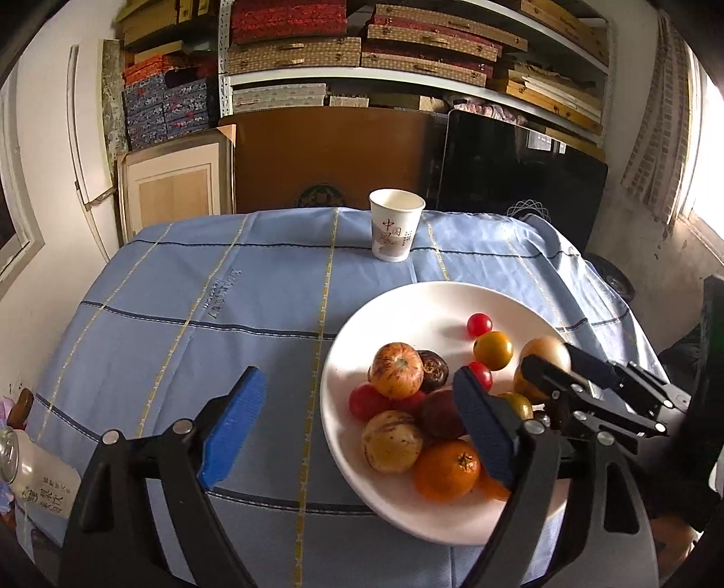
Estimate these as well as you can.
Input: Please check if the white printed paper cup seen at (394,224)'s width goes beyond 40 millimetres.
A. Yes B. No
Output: A
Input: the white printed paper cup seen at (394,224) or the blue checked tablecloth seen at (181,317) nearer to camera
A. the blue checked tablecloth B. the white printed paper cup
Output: A
